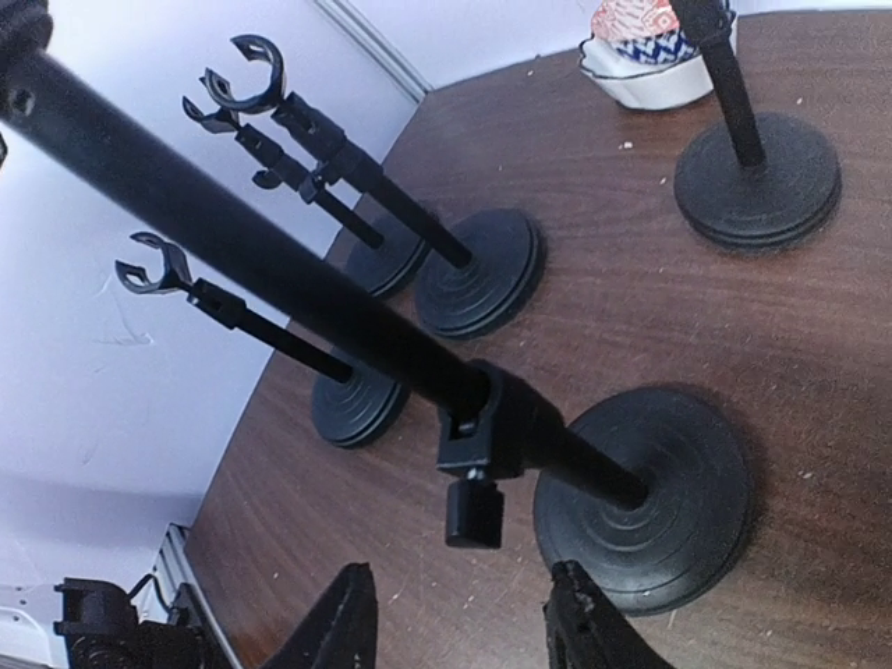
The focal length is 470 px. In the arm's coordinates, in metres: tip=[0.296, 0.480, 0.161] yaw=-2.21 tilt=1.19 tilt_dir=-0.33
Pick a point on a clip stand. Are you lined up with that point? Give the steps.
Clip stand: at (760, 177)
Spot straight below the gripper: (643, 600)
Offset right in the picture ≈ 0.130 m
Offset up in the picture ≈ 0.194 m
Picture right, in the arm's axes = (cos(yaw), sin(yaw)) = (cos(-2.21), sin(-2.21)) = (-0.597, -0.803)
Picture up, in the arm's axes = (-sin(yaw), cos(yaw)) = (0.803, -0.597)
Move = offset right · picture right + offset up · picture up = 0.130 · (-0.597, -0.803) + 0.194 · (0.803, -0.597) = (0.078, -0.220) m
New position = tip + move = (0.296, 0.480) + (0.078, -0.220) = (0.374, 0.260) m
Distance to move = √(0.078² + (-0.220)²) = 0.233 m
Lined up (within 0.02 m)? 0.233 ≥ 0.02, so no
